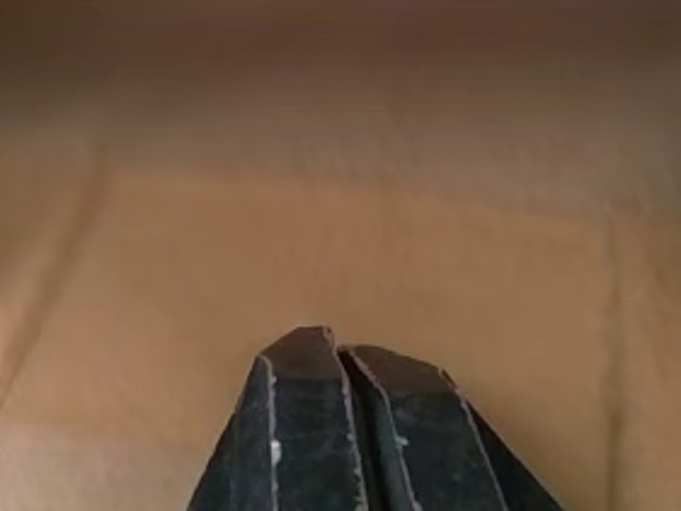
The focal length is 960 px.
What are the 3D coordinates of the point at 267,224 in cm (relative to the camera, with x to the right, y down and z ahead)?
(-1.1, -0.5, 13.8)

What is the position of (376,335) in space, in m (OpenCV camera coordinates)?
(0.004, 0.010, 0.118)

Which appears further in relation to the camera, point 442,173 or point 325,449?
point 442,173

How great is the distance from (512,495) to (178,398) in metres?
0.05

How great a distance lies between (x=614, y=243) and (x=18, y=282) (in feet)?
0.26

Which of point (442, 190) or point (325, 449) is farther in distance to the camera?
point (442, 190)

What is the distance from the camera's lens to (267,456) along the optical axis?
0.233 ft

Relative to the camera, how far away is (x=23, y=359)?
0.12 m

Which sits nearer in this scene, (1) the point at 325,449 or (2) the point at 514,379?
(1) the point at 325,449

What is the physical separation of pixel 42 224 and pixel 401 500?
0.09 m

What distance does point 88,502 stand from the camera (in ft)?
0.33

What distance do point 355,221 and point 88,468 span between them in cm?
5.3

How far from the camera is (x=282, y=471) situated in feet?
0.23

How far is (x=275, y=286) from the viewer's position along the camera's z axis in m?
0.13

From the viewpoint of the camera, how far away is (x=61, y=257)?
0.14 m

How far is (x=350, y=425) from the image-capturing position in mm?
74

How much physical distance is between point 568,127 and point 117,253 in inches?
2.80

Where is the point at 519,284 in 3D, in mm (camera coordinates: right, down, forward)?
(22, 4, 123)

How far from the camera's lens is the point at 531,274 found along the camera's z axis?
124mm

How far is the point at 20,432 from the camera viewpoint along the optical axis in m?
0.11

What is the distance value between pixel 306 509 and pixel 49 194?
98 millimetres
